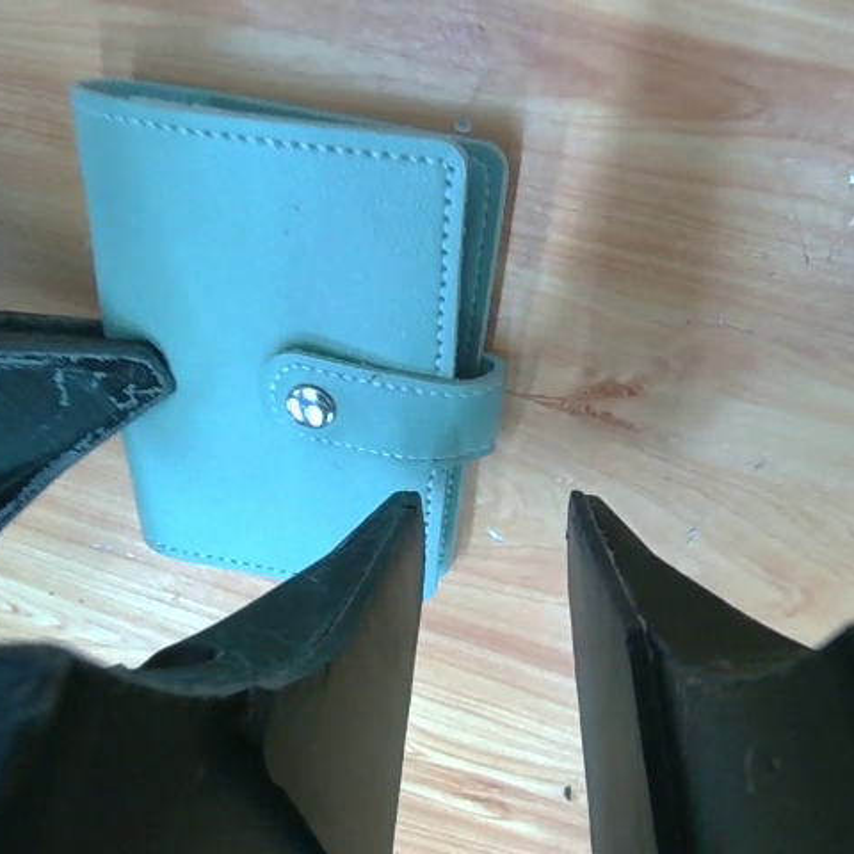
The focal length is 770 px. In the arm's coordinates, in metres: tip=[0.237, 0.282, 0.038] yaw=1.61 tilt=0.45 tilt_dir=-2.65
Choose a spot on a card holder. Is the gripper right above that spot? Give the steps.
Card holder: pixel (294, 226)
Going straight down, the gripper lands at: (491, 451)
Error right in the image ≈ -0.031 m
Error up in the image ≈ 0.053 m
Image right, in the arm's axes = (cos(yaw), sin(yaw)) = (cos(1.61), sin(1.61)) = (-0.039, 0.999)
Image up, in the arm's axes = (-sin(yaw), cos(yaw)) = (-0.999, -0.039)
Move = error right × image right + error up × image up = -0.031 × (-0.039, 0.999) + 0.053 × (-0.999, -0.039) = (-0.052, -0.033) m
Goal = tip + move = (0.237, 0.282) + (-0.052, -0.033) = (0.185, 0.249) m
Length of the move = √((-0.052)² + (-0.033)²) = 0.062 m
Lined up (within 0.02 m)? 0.062 ≥ 0.02, so no
